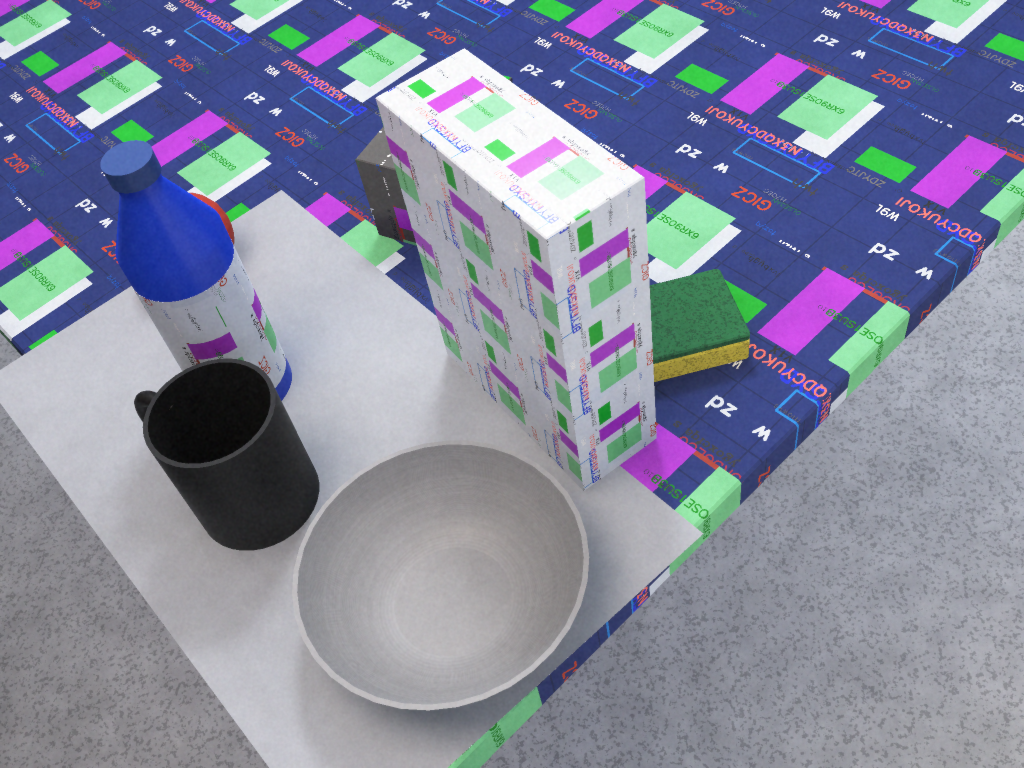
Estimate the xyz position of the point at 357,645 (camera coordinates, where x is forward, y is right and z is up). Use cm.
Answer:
(61.3, -8.8, -14.9)

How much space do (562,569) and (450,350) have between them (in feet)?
0.648

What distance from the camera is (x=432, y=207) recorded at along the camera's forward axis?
24.06 inches

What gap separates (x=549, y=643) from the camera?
0.578m

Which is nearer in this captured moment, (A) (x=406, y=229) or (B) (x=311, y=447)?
(B) (x=311, y=447)

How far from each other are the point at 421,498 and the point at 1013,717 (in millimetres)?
1047

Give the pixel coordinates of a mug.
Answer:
(213, 427)

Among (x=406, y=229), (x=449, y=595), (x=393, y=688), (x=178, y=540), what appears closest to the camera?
(x=393, y=688)

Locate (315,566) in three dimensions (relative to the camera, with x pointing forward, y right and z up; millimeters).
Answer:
(625, -114, -106)

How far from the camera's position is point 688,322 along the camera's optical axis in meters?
0.715

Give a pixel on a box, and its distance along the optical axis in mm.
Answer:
(530,260), 534 mm

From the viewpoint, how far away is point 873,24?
3.039ft

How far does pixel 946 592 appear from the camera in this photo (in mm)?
1481

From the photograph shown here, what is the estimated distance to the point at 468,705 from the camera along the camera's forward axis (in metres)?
0.600

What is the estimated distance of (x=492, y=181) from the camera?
20.96 inches

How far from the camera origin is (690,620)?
150.5 cm

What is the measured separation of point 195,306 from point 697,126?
1.437ft

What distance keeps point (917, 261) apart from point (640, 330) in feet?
0.881
